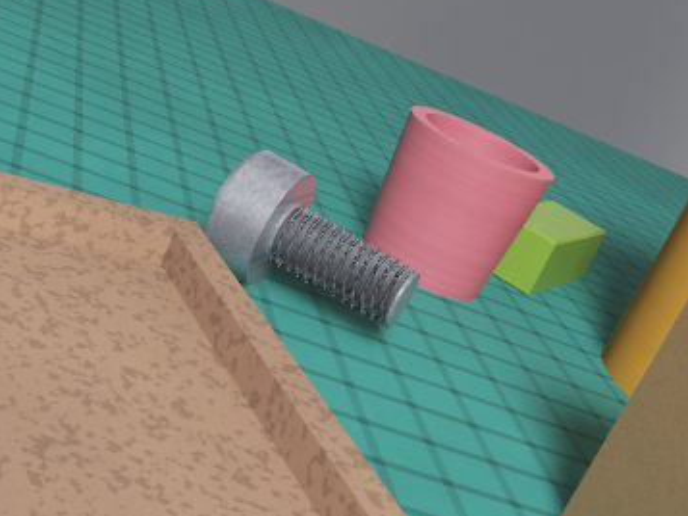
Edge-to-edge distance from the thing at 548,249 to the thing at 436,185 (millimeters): 14
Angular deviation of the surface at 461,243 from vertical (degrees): 5
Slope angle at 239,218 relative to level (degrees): 81
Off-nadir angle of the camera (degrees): 73
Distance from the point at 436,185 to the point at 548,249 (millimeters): 62
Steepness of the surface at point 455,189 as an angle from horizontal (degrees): 85
